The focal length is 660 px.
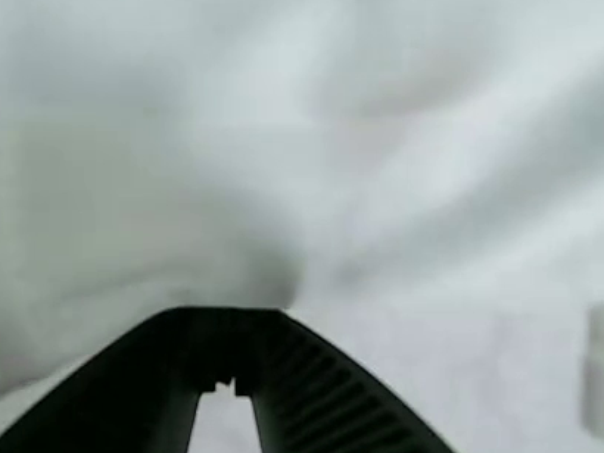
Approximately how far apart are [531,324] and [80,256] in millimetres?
94

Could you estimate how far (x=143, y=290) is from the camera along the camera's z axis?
14.8 centimetres

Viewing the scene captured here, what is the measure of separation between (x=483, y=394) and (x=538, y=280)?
0.026m

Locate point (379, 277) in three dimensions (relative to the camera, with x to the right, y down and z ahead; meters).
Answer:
(0.017, 0.011, 0.148)

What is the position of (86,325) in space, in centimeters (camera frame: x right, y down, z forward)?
(-4.9, 2.2, 14.8)

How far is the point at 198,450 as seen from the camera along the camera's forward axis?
142 millimetres

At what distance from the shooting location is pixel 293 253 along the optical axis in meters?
0.148

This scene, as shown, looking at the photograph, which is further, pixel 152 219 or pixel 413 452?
pixel 152 219

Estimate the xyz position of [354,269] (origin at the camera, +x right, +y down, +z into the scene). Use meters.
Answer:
(0.012, 0.010, 0.149)

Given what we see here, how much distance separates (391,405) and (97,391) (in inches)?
1.95

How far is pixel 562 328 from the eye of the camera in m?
0.134

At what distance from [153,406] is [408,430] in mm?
42

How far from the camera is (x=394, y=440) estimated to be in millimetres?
106

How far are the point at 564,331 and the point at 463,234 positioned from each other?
0.027 meters

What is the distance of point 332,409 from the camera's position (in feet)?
0.368

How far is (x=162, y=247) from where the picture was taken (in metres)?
0.145

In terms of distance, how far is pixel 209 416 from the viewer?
13.7 centimetres

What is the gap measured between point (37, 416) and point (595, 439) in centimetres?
11.7

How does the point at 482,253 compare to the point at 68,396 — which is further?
the point at 482,253

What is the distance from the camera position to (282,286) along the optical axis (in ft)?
0.494

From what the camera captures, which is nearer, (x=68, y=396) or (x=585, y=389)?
(x=68, y=396)
